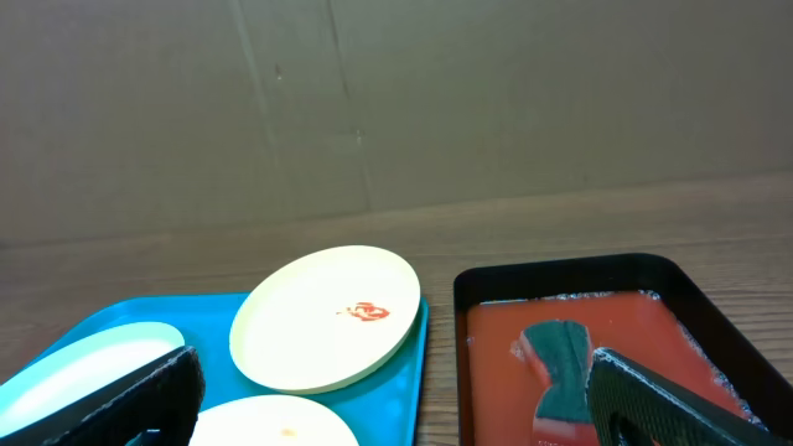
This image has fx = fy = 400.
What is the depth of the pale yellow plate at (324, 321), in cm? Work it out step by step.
True span: about 18.3 cm
Edges: (239, 368), (413, 271)
Span in pixels = sqrt((413 - 239)^2 + (368 - 271)^2) = 199 px
Distance = focal length * true span / span in pixels = 400 * 18.3 / 199 = 36.8 cm
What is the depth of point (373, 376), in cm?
33.4
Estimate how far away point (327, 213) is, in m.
0.681
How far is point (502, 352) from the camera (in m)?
0.330
